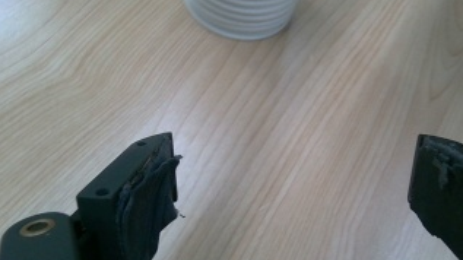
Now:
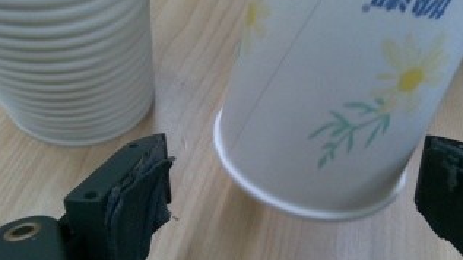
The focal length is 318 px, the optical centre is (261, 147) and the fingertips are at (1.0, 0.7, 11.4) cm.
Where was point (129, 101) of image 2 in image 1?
[276, 9]
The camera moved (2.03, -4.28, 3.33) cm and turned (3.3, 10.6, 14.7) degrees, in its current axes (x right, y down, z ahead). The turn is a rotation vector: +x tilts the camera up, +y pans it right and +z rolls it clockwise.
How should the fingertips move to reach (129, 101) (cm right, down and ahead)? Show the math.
In image 1: (276, 9)
Lens distortion: small
With the camera's turn undone = (276, 9) rotated by (-3.3, -10.6, -14.7) degrees = (185, 36)
Parallax in y = 36 − 101 = -65 px
Pixels from centre = 36 − 147 = -111 px
Depth = (focal length × move down − pixels from centre × move ahead) / parallax = (318 × (-4.28) − (-111) × 3.33) / (-65) = (-1361.04 − (-369.63)) / (-65) = -991.41 / (-65) = 15.3 cm
Right of the camera = (x − centre x) × depth / focal length = (129 − 261) × 15.3 / 318 = -6.4 cm
Down from the camera = (y − centre y) × depth / focal length = (101 − 147) × 15.3 / 318 = -2.2 cm
Offset = (right, down, depth) − fingertips = (-6.4, -2.2, 15.3) − (1.0, 0.7, 11.4) = (-7.4, -2.9, 3.9) cm
Is that point where the fingertips would close? no
